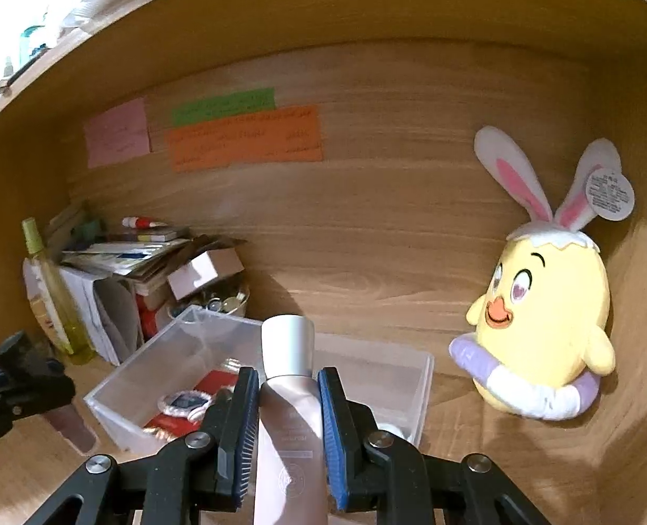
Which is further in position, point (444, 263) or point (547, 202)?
point (444, 263)

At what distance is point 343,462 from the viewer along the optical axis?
0.068m

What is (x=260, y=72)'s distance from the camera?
319 millimetres

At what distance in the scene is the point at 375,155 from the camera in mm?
335

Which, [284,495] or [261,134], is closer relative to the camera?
[284,495]

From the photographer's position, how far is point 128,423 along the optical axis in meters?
0.188

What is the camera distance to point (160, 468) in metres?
0.057

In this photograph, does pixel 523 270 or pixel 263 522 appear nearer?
pixel 263 522

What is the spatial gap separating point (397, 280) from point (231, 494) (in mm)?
350

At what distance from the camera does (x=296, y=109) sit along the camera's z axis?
33.1 centimetres

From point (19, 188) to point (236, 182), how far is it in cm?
38.4

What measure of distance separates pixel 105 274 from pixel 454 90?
0.430 m

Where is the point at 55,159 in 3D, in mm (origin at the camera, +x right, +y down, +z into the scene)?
(-465, -205, 411)

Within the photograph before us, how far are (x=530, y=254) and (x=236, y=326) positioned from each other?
28.9 cm

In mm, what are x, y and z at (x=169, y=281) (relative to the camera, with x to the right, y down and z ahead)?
(-191, 20, 372)

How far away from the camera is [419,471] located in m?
0.062

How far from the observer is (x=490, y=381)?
22.2 cm

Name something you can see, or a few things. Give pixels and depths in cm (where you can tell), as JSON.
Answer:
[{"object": "pale pink tube", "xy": [290, 454], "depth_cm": 9.3}, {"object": "yellow bunny plush", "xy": [547, 317], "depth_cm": 20.9}, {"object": "bin", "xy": [421, 386]}]
